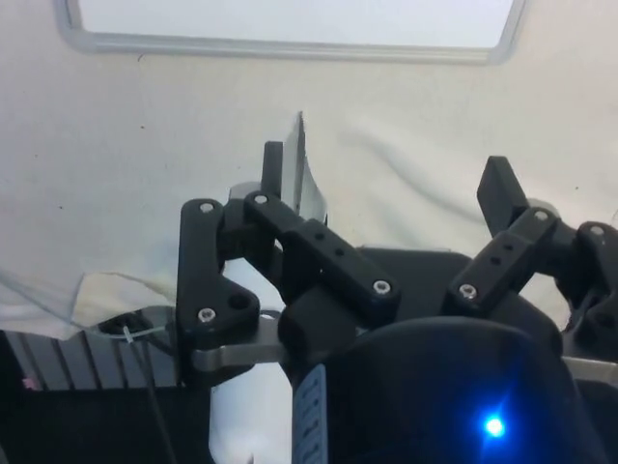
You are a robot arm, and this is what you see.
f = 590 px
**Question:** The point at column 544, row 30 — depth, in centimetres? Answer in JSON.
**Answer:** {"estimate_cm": 53}

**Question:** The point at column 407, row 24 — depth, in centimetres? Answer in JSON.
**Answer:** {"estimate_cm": 52}

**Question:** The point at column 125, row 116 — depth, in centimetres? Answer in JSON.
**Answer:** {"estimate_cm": 57}

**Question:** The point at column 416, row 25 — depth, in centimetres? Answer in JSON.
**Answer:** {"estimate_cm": 52}

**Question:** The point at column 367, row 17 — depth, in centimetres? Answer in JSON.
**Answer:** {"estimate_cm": 51}

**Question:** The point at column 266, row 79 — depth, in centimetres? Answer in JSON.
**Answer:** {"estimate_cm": 55}

